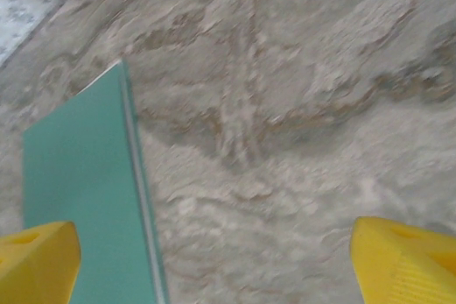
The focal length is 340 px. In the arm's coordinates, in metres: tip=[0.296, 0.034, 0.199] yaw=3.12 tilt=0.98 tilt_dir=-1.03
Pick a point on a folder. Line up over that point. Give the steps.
Folder: pixel (74, 185)
Spot straight below the gripper: (382, 226)
Offset right in the image: about -0.375 m
Offset up in the image: about 0.058 m
Image right, in the arm's axes = (cos(yaw), sin(yaw)) = (cos(3.12), sin(3.12)) = (-1.000, 0.022)
Image up, in the arm's axes = (-sin(yaw), cos(yaw)) = (-0.022, -1.000)
Move = offset right * image right + offset up * image up = -0.375 * (-1.000, 0.022) + 0.058 * (-0.022, -1.000) = (0.374, -0.066) m
New position = tip + move = (0.296, 0.034) + (0.374, -0.066) = (0.670, -0.032) m
Length of the move = sqrt(0.374^2 + (-0.066)^2) = 0.380 m
Lined up before moving (within 0.02 m)? 0.380 >= 0.02, so no
